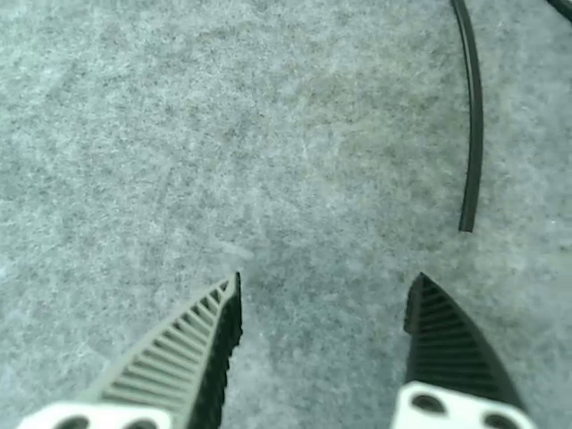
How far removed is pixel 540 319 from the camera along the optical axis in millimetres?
159

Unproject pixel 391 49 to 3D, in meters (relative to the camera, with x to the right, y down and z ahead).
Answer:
(0.046, -0.071, 0.173)

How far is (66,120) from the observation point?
16.6 cm

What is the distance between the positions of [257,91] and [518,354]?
14.7cm

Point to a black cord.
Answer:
(476, 134)

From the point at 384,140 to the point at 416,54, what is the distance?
4.1cm

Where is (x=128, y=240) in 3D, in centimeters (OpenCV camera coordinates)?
(-6.2, 1.0, 15.9)

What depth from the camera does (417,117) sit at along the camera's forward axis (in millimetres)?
169

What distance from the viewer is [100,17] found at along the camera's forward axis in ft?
0.568

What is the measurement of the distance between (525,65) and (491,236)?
7.6 centimetres

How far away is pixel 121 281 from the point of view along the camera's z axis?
0.157 meters

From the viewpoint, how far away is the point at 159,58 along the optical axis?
0.560 feet

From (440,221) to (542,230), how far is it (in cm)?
4.1

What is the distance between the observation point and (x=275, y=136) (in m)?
0.167

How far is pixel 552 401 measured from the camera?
0.505 ft
